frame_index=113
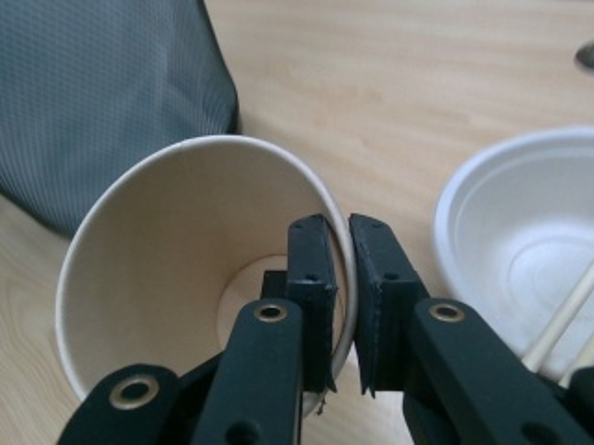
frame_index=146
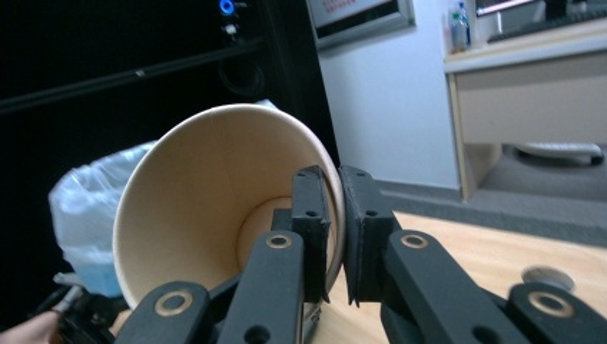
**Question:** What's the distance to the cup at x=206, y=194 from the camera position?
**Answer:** approx. 17.2 cm

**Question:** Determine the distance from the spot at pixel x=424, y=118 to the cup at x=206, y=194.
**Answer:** approx. 155.2 cm

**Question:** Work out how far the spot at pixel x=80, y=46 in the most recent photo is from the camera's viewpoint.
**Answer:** approx. 111.9 cm

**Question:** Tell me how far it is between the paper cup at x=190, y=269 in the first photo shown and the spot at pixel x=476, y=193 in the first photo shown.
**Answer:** approx. 14.4 cm

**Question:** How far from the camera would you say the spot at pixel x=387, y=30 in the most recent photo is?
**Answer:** approx. 147.3 cm

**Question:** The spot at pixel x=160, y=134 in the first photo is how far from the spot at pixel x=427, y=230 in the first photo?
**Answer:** approx. 18.3 cm

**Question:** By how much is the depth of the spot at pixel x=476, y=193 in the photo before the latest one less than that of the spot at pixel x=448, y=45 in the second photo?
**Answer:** 116.4 cm

